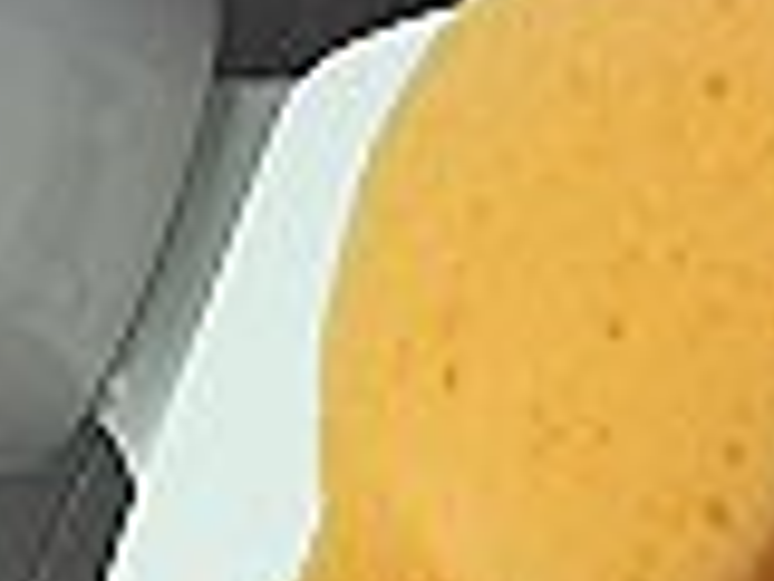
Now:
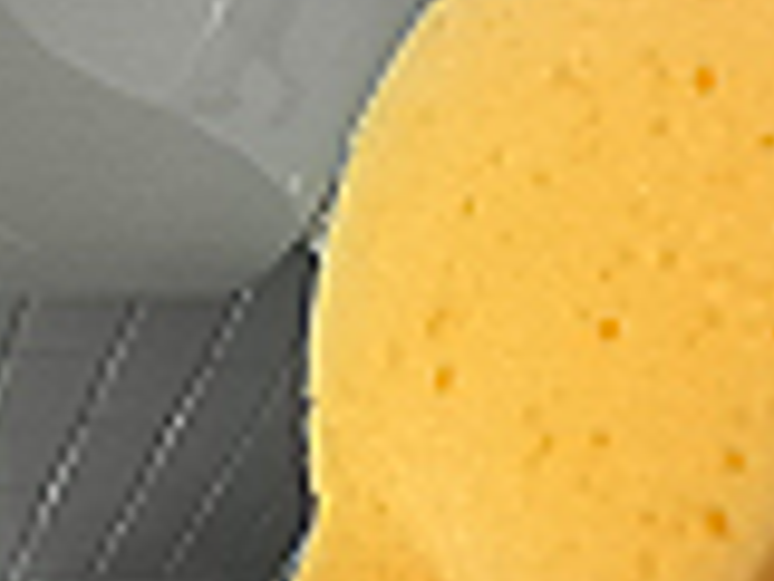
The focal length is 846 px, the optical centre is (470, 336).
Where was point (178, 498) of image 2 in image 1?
out of view
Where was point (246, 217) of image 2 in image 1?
[35, 392]
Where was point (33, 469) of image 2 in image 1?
out of view
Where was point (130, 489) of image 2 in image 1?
out of view
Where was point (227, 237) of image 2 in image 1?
[18, 411]
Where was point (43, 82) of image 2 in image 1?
out of view
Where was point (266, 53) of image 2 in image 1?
[36, 250]
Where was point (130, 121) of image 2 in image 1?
out of view
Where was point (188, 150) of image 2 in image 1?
out of view
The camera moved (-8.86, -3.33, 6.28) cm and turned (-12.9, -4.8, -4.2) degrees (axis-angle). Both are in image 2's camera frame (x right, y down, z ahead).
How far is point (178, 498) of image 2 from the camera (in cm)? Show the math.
Match in image 1: out of view, so can't triangulate
Depth by eye ≈ 85.8 cm
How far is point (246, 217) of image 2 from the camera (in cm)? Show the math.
Match in image 1: (35, 392)
Lens distortion: small
Without the rotation = (35, 392) rotated by (12.9, 4.8, 4.2) degrees = (120, 173)
Disparity in x = 120 - 246 = -126 px
Pixels from centre = 120 - 470 = -350 px
Depth = (focal length × move right - pixels from centre × move ahead) / disparity = (846 × (-8.86) - (-350) × 6.28) / (-126) = (-7495.56 - (-2198)) / (-126) = -5297.56 / (-126) = 42.0 cm
